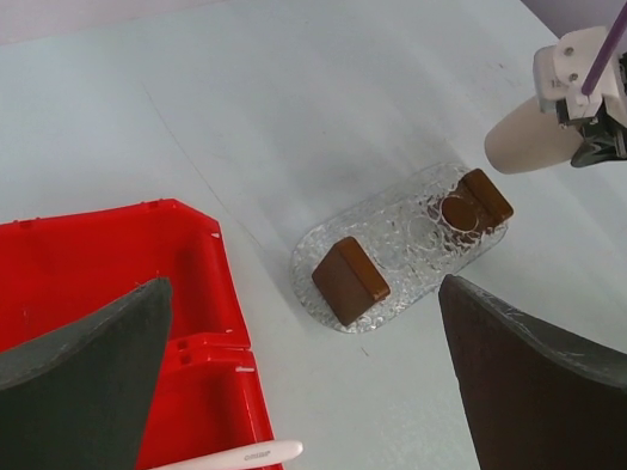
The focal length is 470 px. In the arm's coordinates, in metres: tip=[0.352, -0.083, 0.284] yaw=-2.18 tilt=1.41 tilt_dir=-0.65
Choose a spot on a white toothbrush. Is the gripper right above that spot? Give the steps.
White toothbrush: pixel (269, 453)
Spot straight below the gripper: (236, 406)
Offset right in the image ~ 0.023 m
Offset up in the image ~ -0.033 m
Image right, in the arm's axes = (cos(yaw), sin(yaw)) = (cos(-2.18), sin(-2.18)) = (-0.572, -0.820)
Image up, in the arm's axes = (-sin(yaw), cos(yaw)) = (0.820, -0.572)
Move = offset right * image right + offset up * image up = 0.023 * (-0.572, -0.820) + (-0.033) * (0.820, -0.572) = (-0.040, 0.000) m
Goal = tip + move = (0.352, -0.083) + (-0.040, 0.000) = (0.312, -0.083) m
Distance to move = sqrt((-0.040)**2 + 0.000**2) = 0.040 m
Lined up (within 0.02 m)? 0.040 >= 0.02, so no
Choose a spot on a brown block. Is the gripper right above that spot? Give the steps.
Brown block: pixel (349, 281)
Spot straight below the gripper: (236, 406)
Offset right in the image ~ 0.084 m
Offset up in the image ~ 0.099 m
Image right, in the arm's axes = (cos(yaw), sin(yaw)) = (cos(-2.18), sin(-2.18)) = (-0.572, -0.820)
Image up, in the arm's axes = (-sin(yaw), cos(yaw)) = (0.820, -0.572)
Move = offset right * image right + offset up * image up = 0.084 * (-0.572, -0.820) + 0.099 * (0.820, -0.572) = (0.033, -0.126) m
Goal = tip + move = (0.352, -0.083) + (0.033, -0.126) = (0.385, -0.209) m
Distance to move = sqrt(0.033**2 + (-0.126)**2) = 0.130 m
Lined up (within 0.02 m)? 0.130 >= 0.02, so no
